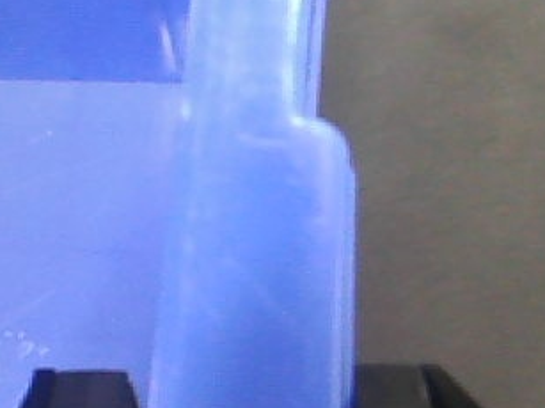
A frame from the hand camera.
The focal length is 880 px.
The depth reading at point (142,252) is 0.290 metres.
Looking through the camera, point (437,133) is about 0.527 metres away.
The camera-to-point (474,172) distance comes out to 0.517 metres.
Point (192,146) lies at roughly 0.108 metres from the camera.
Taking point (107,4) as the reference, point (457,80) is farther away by 0.277 metres.
